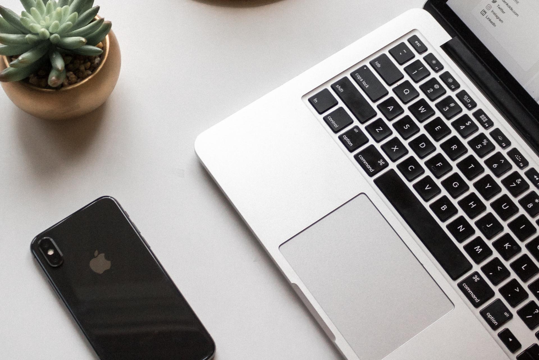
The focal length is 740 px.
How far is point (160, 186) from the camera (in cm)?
55.2
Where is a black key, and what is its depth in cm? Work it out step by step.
Position in the image: (424, 224)
Opposite edges: (383, 174), (463, 273)
Size in pixels = √((463 − 383)² + (273 − 174)²) = 127 px
Physical size ≈ 9.2 cm
Distance = focal length × physical size / size in pixels = 740 × 9.2 / 127 = 53.6 cm
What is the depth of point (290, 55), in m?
0.590
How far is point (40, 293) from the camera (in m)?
0.528
